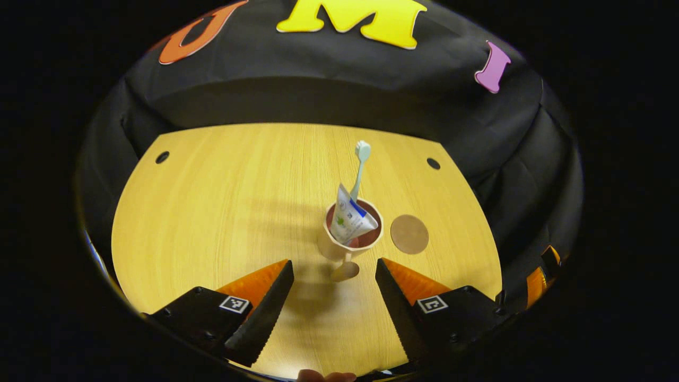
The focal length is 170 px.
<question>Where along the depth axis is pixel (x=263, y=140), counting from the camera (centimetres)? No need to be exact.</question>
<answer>36 centimetres</answer>
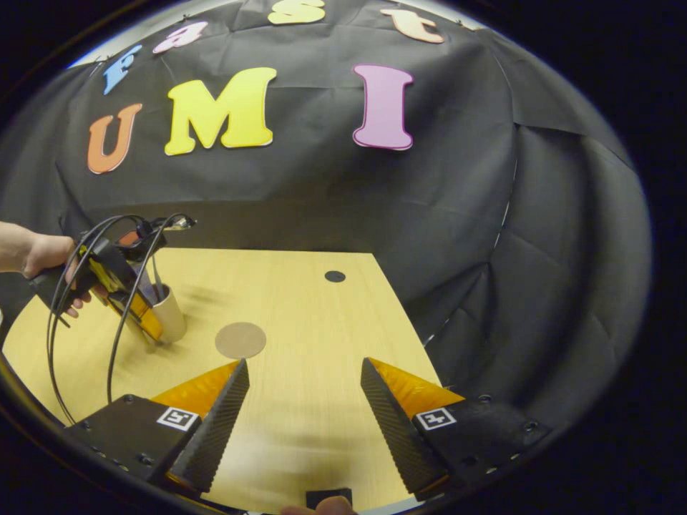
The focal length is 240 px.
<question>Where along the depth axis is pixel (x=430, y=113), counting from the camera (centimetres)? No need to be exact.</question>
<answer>49 centimetres</answer>
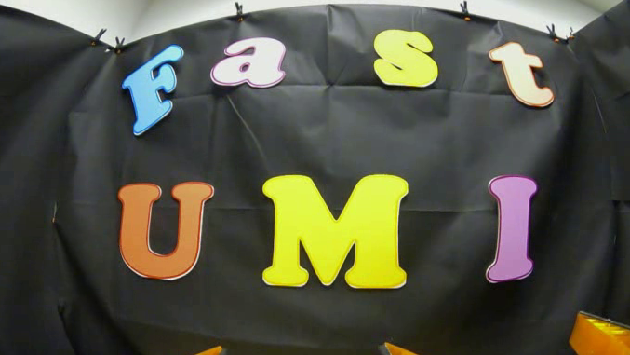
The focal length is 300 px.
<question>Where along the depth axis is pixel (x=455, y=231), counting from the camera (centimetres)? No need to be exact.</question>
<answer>38 centimetres</answer>
